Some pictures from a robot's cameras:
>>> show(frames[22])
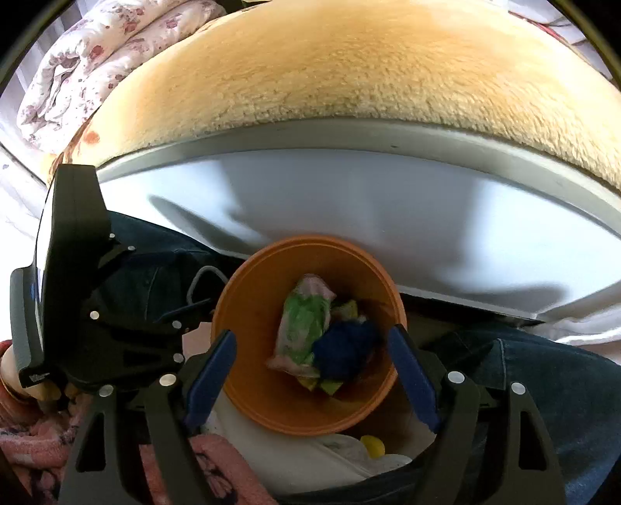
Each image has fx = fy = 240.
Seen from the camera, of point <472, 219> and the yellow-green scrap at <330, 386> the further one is the yellow-green scrap at <330, 386>.
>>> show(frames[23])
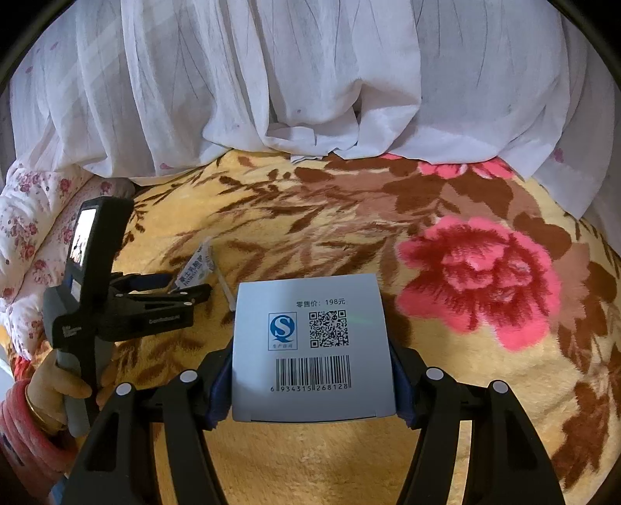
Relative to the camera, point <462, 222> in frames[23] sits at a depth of 24.0 centimetres.
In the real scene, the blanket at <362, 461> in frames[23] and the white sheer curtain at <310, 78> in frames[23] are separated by 46.1 centimetres, point to point.
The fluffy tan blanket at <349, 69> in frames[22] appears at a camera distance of 7.1 centimetres.
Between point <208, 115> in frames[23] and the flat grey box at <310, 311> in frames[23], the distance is 48.5 centimetres.
